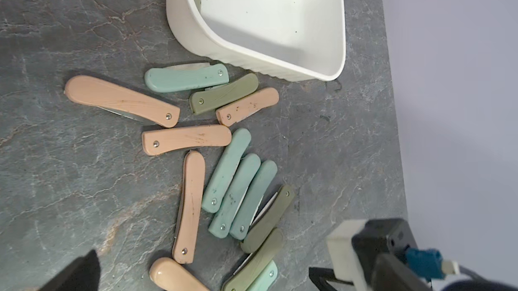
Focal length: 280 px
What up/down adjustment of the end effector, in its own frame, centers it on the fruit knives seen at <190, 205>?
Down: 11.2 cm
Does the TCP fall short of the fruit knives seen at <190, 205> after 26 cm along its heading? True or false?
False
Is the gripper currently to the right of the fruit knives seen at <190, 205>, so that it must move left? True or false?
True
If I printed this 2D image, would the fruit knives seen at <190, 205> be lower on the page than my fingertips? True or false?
False
